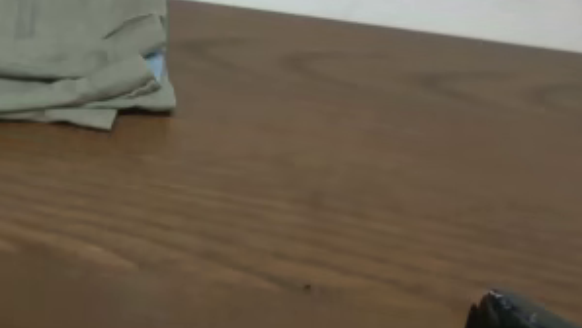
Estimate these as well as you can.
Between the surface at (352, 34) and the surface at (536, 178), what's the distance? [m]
0.216
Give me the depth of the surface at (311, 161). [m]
0.427
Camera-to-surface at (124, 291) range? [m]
0.307
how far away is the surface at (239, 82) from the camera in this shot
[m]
0.492
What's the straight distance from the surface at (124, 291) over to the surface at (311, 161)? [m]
0.165
